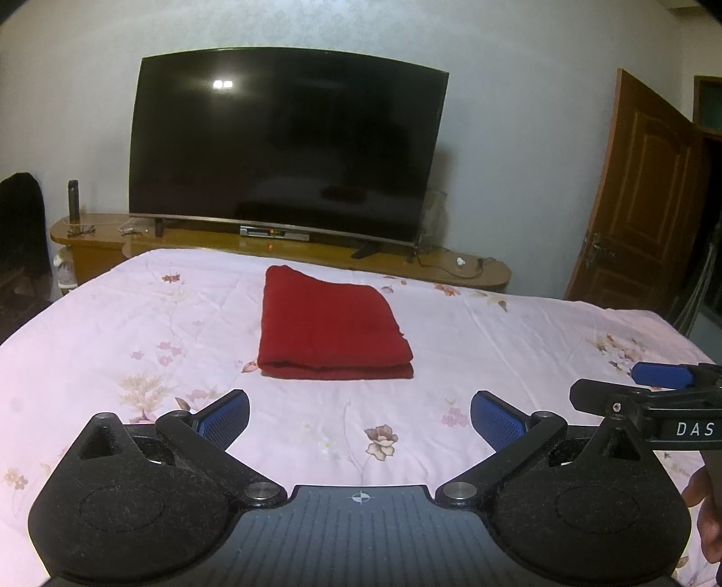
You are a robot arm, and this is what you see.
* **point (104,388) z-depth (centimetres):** 33.1
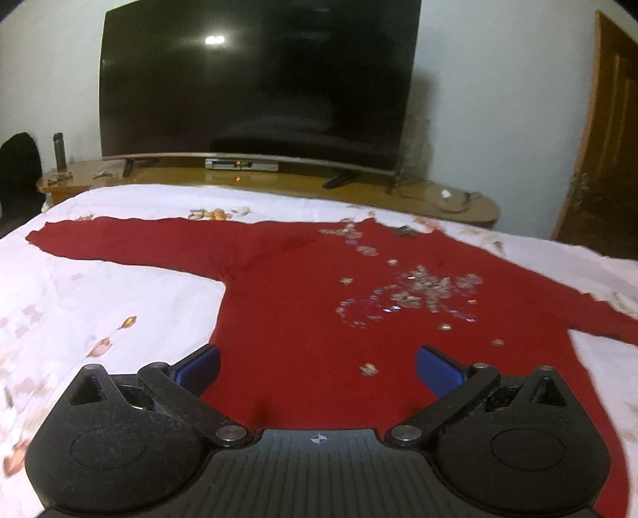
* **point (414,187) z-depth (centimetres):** 104.1
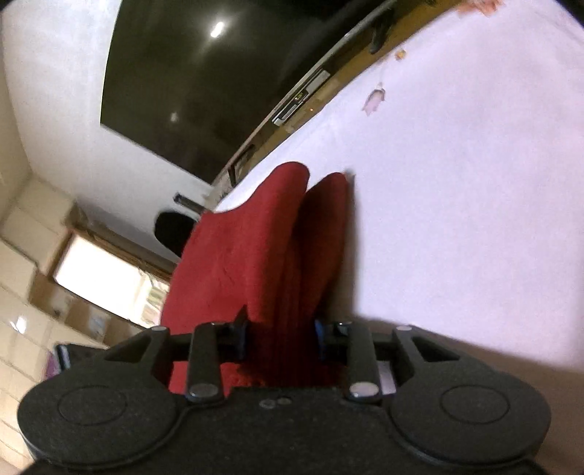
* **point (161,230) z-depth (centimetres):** 203.6
